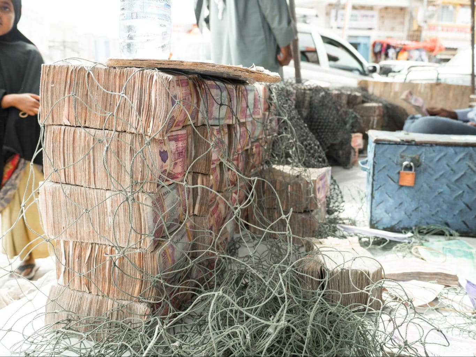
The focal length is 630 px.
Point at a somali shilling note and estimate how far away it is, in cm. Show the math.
Position in the image: (414, 101)
Edge pixels: (403, 92), (428, 113)
Apparent span = sqrt((428 - 403)^2 + (113 - 92)^2) = 33 px
Physical span ≈ 12.0 cm
Depth = focal length * physical span / apparent span = 630 * 12.0 / 33 = 229.1 cm
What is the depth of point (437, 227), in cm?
185.7
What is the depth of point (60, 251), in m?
1.41
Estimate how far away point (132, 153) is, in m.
1.37
